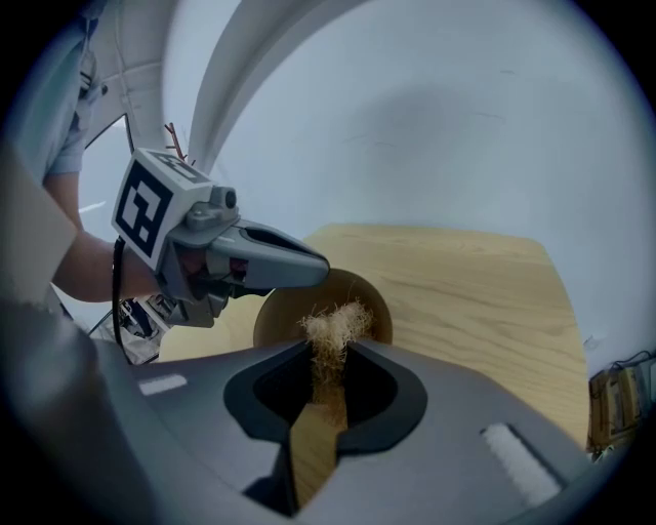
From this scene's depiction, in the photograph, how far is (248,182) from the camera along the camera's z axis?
718 mm

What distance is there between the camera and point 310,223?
593mm

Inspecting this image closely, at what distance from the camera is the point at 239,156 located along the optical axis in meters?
0.639

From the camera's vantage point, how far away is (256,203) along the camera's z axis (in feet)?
2.592

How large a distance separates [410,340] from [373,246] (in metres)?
0.214

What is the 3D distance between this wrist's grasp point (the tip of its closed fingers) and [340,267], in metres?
0.201

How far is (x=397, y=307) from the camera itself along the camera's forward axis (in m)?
0.182

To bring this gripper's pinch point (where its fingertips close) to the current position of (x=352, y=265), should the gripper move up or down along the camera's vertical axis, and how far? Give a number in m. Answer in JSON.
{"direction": "up", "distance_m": 0.047}

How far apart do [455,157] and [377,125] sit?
0.176 meters

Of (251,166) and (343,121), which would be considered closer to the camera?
(343,121)

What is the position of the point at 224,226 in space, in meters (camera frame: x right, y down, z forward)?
(-0.093, -0.032, 0.121)

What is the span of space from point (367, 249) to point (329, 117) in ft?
1.156

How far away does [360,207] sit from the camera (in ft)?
1.379

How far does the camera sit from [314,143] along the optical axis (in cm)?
38.2

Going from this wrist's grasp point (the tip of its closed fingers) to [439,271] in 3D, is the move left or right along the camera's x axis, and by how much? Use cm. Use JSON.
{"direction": "right", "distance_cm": 17.0}

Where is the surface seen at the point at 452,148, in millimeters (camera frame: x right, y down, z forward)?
(232, -215, 207)

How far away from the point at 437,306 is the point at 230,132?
1046mm

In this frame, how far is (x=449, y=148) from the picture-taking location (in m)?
0.210

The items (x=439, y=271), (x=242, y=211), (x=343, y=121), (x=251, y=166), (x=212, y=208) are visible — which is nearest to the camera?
(x=212, y=208)

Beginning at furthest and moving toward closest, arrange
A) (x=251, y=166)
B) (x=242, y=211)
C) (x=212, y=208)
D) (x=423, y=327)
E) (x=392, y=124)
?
(x=242, y=211), (x=251, y=166), (x=392, y=124), (x=423, y=327), (x=212, y=208)

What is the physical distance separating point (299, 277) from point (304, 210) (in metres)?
0.493

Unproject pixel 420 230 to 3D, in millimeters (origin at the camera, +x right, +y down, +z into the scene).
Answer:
(206, -71, 317)

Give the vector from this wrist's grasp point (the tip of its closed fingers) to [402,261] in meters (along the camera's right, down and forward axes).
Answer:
(0.131, -0.052, 0.144)

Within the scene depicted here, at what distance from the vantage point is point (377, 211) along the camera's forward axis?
1.293 feet

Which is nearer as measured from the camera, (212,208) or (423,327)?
(212,208)

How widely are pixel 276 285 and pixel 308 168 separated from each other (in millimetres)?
456

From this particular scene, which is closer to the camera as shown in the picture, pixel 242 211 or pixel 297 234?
pixel 297 234
